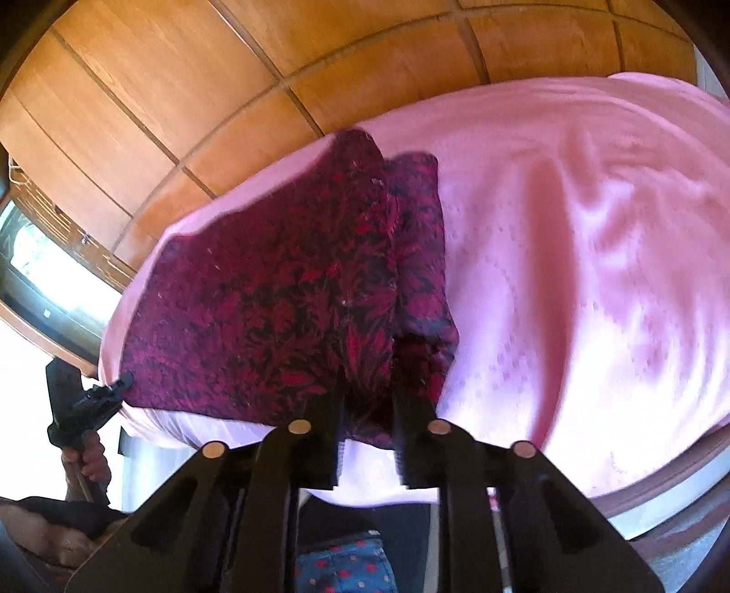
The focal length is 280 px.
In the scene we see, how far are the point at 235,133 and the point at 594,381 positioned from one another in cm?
80.4

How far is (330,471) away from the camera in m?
0.064

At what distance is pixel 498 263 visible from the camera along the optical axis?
0.625ft

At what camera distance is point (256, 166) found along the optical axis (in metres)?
0.659

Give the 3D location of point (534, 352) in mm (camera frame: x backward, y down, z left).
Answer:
(-149, 30, -106)

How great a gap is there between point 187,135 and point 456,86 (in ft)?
2.246

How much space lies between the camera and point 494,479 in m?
0.062

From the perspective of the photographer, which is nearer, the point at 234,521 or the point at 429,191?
the point at 234,521

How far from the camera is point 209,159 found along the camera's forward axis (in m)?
0.624

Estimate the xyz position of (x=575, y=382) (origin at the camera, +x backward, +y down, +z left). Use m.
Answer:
(-0.127, 0.047, -0.126)

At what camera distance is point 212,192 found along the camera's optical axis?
72.1 cm

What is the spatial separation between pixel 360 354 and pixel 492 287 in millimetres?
119

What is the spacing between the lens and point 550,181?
198 mm

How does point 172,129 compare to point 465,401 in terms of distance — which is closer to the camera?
point 465,401

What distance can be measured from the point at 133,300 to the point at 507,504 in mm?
865

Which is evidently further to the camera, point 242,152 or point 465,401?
point 242,152

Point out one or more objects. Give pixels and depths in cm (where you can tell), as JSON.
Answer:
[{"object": "pink sheet", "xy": [593, 256], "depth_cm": 15.5}, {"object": "window", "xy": [50, 274]}]

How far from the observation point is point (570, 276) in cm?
15.8
